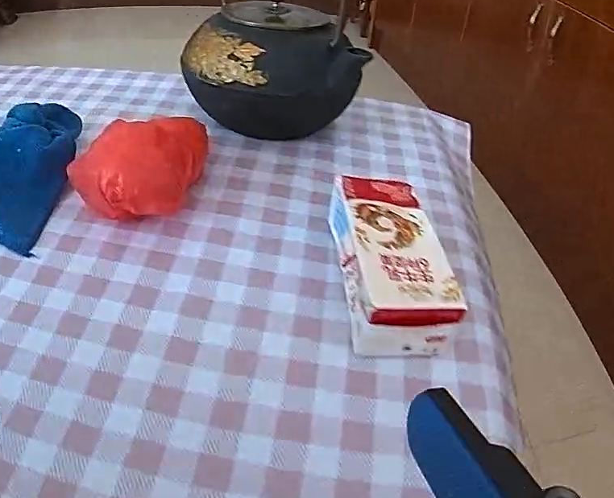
Prompt: Along the viewing direction, how far away is pixel (252, 364)? Report lengths in meters.
Response: 0.228

Prompt: Depth order question: does pixel (319, 77) come after pixel (416, 127) going away from the camera? Yes or no?
Response: No

Prompt: By what amount is pixel (213, 92) deeper than pixel (176, 320)? Report lengths in meters.
Response: 0.109

Prompt: I'm trying to figure out how much farther back pixel (460, 113) is than pixel (613, 325). Any idea? Report lengths in meters.
Response: 0.592

Prompt: How long would a straight line from pixel (252, 364) to pixel (460, 113) be? Report lengths in meters.
Response: 1.409

Prompt: How far apart are pixel (416, 127) and pixel (319, 77) in real space, point to point? Report lengths in meters.
Response: 0.144

